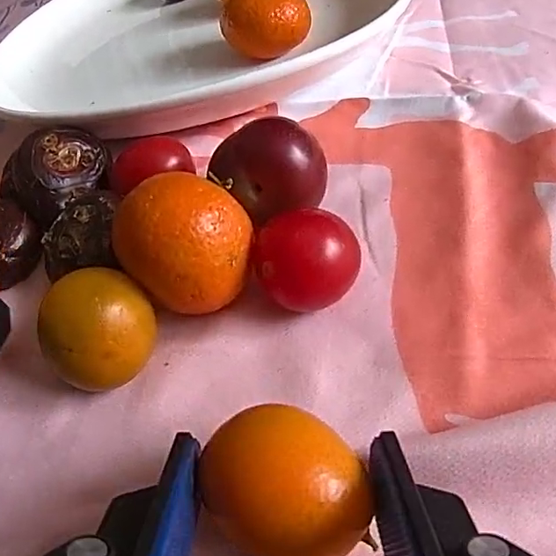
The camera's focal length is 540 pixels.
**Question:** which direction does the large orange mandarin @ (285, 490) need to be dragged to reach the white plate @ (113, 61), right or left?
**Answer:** left

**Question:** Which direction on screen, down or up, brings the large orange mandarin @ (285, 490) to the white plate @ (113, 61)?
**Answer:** up

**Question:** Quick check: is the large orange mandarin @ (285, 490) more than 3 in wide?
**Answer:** no

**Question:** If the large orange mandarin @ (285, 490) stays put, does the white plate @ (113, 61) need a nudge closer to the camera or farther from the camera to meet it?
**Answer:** closer

